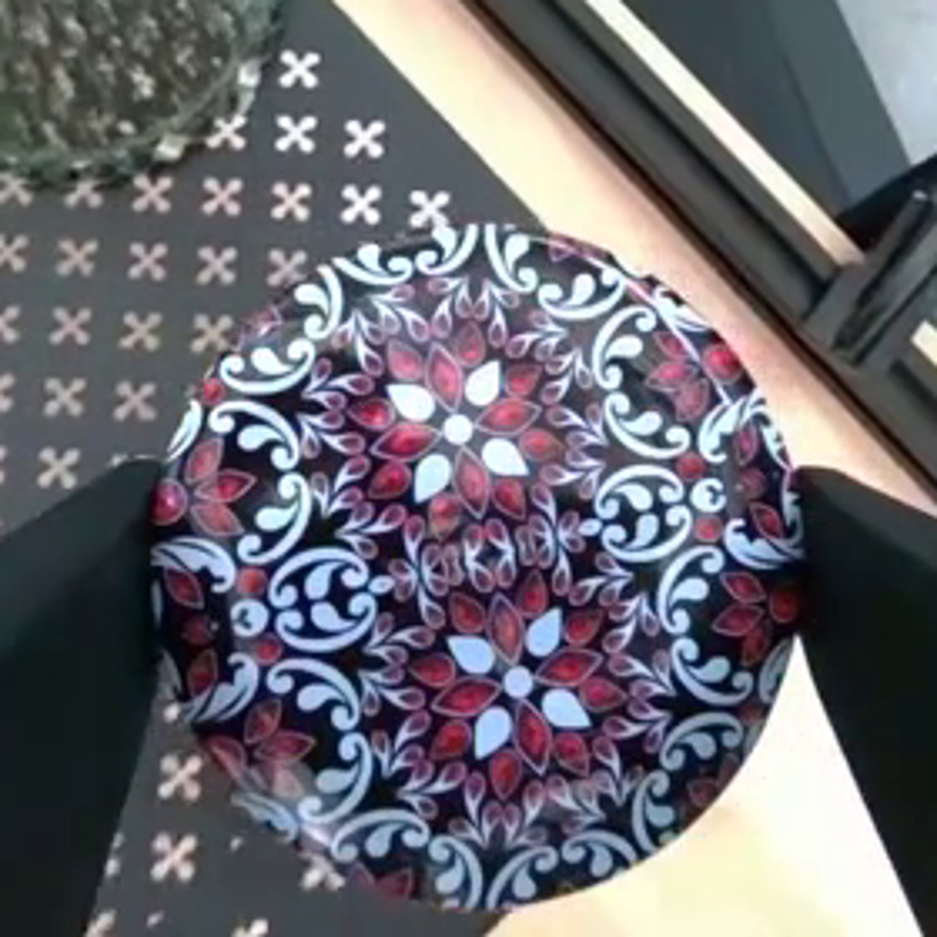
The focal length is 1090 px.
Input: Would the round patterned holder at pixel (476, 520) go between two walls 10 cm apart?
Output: yes
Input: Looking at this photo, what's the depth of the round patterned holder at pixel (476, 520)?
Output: It's roughly 9.6 cm from the lens.
